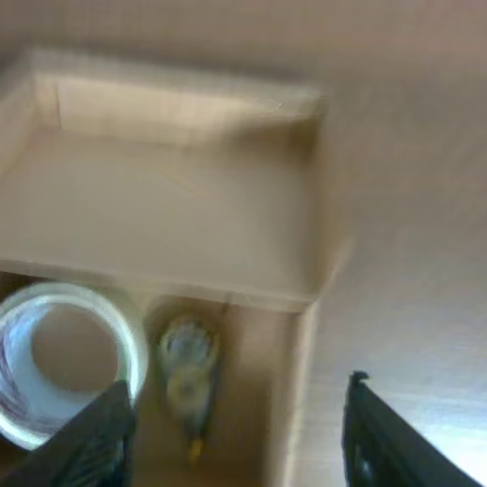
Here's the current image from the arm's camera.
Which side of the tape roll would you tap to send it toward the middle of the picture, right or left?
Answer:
Left
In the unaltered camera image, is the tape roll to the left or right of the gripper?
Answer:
Left
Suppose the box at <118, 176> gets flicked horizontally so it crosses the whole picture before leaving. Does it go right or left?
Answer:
Right
